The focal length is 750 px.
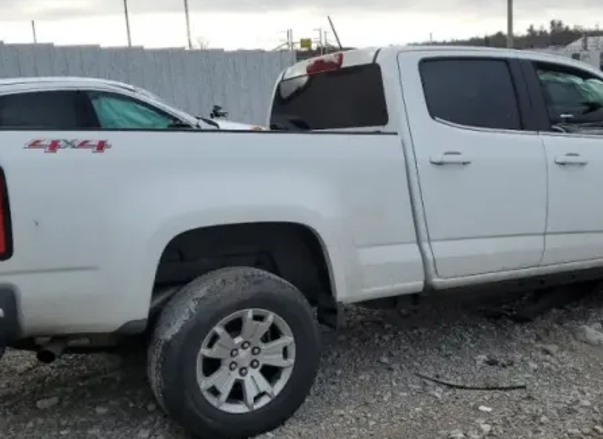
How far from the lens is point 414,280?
12.8ft

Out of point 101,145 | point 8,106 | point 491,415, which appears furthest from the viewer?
point 8,106

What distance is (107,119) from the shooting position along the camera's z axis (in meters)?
7.72

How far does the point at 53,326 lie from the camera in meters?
3.21

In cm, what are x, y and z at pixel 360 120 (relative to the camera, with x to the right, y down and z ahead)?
(34, -56, 426)

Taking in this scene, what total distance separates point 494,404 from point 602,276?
1.42m

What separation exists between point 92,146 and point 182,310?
798 mm

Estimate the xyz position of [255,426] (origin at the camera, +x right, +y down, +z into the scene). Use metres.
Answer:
(-0.21, 0.96, 3.53)

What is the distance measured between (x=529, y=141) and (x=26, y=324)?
281 centimetres

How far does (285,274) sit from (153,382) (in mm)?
886

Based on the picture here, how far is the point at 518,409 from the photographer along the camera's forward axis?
3797mm

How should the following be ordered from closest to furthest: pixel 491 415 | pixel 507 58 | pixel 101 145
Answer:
pixel 101 145, pixel 491 415, pixel 507 58

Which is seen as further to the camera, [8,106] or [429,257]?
[8,106]

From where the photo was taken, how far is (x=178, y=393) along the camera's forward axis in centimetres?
332

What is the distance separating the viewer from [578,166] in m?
4.38

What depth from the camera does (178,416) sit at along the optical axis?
337 centimetres

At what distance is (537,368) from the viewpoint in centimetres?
430

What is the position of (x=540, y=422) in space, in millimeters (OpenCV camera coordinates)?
(1182, 1002, 3663)

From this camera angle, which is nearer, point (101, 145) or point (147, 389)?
point (101, 145)

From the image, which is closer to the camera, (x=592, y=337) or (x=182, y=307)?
(x=182, y=307)

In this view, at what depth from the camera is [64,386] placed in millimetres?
4294

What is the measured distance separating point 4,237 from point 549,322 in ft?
11.5

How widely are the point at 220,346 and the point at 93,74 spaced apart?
42.6 feet
